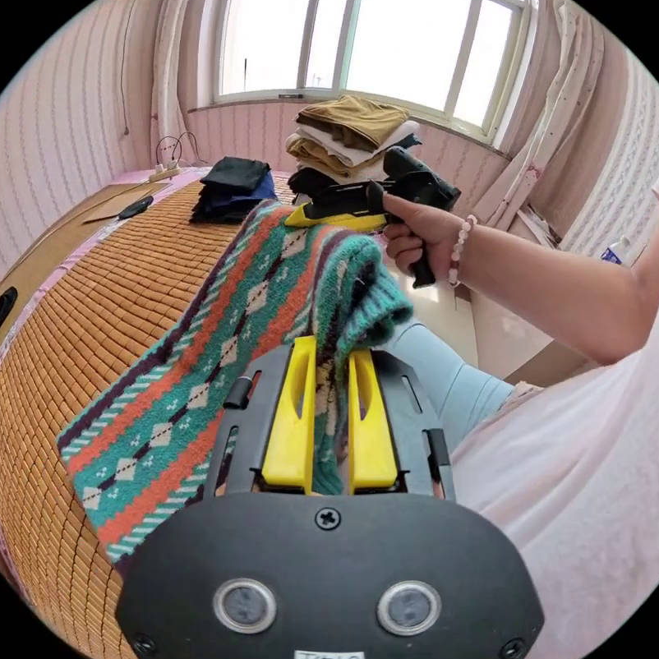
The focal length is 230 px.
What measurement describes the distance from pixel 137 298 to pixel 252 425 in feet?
1.757

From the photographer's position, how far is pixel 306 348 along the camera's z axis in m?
0.110

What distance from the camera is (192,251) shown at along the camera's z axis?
1.690 ft

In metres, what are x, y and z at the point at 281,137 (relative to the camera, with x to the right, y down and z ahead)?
(-0.328, -1.273, 1.212)

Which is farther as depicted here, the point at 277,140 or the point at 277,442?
the point at 277,140

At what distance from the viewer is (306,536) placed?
0.040m

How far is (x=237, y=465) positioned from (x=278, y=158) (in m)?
1.787

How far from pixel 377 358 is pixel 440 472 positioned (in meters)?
0.056

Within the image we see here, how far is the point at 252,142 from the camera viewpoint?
126.4 centimetres

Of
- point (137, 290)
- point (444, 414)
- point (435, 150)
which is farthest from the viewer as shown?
point (435, 150)

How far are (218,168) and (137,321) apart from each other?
1.863 ft

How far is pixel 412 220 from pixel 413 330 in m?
0.175

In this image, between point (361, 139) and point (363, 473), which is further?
point (361, 139)

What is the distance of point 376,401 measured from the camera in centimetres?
8.3

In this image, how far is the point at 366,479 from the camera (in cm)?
5.8

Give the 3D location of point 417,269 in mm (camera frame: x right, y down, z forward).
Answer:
(93, -64, 231)

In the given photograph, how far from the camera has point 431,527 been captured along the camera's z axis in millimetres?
39

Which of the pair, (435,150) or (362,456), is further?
(435,150)

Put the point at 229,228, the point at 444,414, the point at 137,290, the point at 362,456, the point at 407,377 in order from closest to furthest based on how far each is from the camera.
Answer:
the point at 362,456, the point at 407,377, the point at 444,414, the point at 137,290, the point at 229,228

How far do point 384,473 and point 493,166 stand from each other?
5.540 ft

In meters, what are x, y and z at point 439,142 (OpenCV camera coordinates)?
(0.625, -1.099, 0.998)

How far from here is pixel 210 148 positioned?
4.311 ft

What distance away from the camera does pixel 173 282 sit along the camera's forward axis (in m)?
0.445
